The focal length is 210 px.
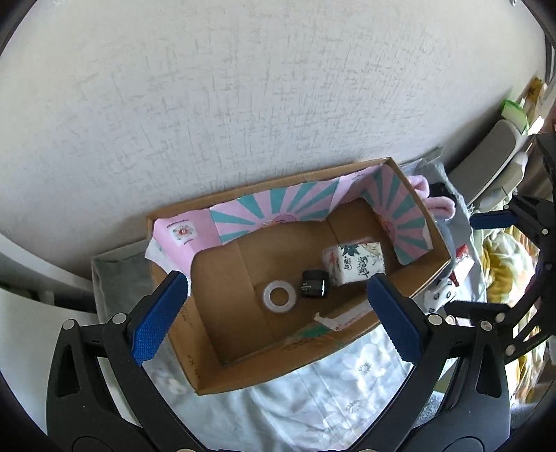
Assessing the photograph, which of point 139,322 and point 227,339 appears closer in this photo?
point 139,322

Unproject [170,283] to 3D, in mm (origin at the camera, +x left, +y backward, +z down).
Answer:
(51, -91, 27)

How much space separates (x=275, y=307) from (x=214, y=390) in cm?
12.8

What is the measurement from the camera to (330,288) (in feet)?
0.86

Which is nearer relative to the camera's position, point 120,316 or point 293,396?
point 120,316

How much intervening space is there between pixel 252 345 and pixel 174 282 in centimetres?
17.0

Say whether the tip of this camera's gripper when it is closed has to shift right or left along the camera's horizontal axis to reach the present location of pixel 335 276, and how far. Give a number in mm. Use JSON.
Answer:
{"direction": "right", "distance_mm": 72}

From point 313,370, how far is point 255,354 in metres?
0.08

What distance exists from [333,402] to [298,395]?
5.2cm

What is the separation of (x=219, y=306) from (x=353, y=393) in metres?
0.21

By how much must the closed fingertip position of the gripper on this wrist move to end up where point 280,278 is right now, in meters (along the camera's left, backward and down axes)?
(-0.006, -0.131, 0.029)

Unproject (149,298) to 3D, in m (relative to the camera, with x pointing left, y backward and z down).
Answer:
(0.056, -0.079, 0.032)

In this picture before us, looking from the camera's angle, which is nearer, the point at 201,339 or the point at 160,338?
the point at 160,338

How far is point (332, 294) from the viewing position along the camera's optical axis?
0.26m

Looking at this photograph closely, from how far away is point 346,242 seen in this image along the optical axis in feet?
0.99

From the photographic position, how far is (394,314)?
7.6 centimetres

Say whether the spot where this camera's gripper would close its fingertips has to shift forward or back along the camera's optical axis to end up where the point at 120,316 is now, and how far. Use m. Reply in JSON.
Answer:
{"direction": "back", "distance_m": 0.065}

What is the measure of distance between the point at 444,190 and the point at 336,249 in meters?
0.31

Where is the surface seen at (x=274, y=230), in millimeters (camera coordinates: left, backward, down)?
(2, -290, 4)

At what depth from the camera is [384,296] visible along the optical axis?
8.8 cm

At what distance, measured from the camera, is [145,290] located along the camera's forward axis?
21.5cm

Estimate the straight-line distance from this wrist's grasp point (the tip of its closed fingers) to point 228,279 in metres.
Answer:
0.13

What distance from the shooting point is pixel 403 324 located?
68mm

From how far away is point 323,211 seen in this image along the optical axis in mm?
287

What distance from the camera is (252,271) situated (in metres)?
0.26
